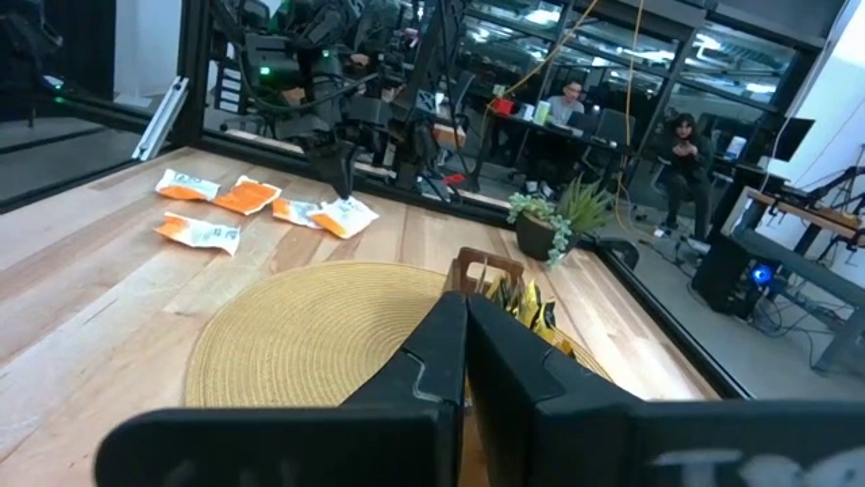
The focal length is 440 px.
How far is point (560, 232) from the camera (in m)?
0.633
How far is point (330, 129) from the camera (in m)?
0.564
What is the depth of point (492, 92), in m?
3.873
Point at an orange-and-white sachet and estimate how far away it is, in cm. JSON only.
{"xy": [250, 195], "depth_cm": 57.2}
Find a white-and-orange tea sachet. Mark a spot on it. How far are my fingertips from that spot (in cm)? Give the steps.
Where the fingertips would meet: pixel (472, 316), depth ≈ 10.9 cm
White-and-orange tea sachet: pixel (196, 234), depth ≈ 45.9 cm
Ahead = object depth - fingertip depth = 45.9 - 10.9 = 35.0 cm
Right of the fingertips ≈ -25.5 cm
Down from the fingertips ≈ -2.6 cm
Straight-line distance = √(ahead² + right² + down²) = √(35.0² + (-25.5)² + (-2.6)²) = 43.4 cm
